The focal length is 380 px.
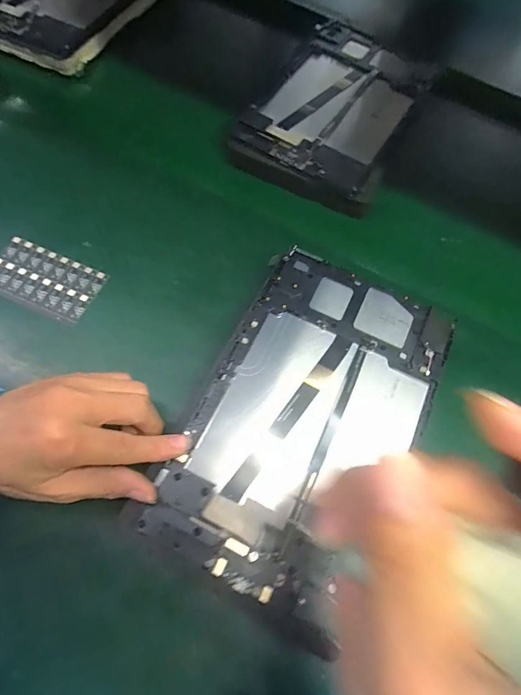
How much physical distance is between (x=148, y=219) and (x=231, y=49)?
1.095ft

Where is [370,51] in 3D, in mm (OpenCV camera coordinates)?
(129, -347, 444)

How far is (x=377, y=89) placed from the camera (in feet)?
1.390

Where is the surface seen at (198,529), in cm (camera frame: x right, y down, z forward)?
(-3.9, 11.3, 23.5)

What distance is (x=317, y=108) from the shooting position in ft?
1.329

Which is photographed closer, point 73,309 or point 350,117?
point 73,309

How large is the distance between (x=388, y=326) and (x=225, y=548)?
19.8cm

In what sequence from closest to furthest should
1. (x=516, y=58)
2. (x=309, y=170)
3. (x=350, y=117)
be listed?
(x=309, y=170)
(x=350, y=117)
(x=516, y=58)

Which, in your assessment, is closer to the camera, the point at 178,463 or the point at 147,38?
the point at 178,463

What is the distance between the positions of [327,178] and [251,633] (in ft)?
1.228

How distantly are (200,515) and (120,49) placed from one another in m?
0.569

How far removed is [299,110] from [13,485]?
41.7 cm

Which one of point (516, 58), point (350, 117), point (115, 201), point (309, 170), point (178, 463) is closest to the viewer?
point (178, 463)

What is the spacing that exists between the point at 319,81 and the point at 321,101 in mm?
34

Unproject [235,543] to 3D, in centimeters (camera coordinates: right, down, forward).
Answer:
(-1.5, 11.9, 23.1)

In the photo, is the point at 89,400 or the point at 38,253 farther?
the point at 38,253

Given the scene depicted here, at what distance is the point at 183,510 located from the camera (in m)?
0.238

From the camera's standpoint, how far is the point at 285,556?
0.755 ft

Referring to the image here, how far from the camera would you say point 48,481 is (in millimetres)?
221

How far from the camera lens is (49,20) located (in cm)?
44.2

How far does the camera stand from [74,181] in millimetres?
439

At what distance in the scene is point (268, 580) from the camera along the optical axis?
0.224m

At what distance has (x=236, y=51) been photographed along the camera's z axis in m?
0.592
